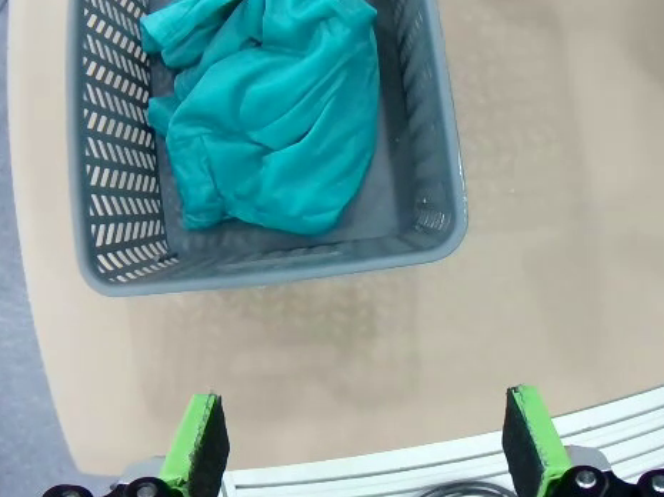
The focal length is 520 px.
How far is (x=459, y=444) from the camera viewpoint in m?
0.548

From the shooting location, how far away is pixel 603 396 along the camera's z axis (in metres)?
0.397

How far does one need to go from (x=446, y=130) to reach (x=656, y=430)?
53.5cm

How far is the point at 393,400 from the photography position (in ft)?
1.329

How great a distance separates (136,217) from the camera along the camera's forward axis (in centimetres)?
35.6

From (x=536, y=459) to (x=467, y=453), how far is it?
1.632 feet

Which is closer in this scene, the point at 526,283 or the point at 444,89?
the point at 444,89

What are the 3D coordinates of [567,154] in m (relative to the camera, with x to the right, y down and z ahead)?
(0.192, -0.076, 0.387)

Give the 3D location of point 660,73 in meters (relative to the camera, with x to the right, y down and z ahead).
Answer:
(0.293, -0.156, 0.378)

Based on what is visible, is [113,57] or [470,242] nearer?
[113,57]

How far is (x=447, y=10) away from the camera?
0.385 metres

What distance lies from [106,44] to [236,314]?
0.747ft

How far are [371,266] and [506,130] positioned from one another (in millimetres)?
195

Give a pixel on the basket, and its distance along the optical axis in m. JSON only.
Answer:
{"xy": [429, 79], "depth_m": 0.290}

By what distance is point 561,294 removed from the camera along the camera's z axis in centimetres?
39.4

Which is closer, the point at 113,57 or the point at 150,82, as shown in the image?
the point at 113,57

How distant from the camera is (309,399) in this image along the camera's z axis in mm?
408

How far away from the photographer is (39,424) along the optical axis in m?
1.340
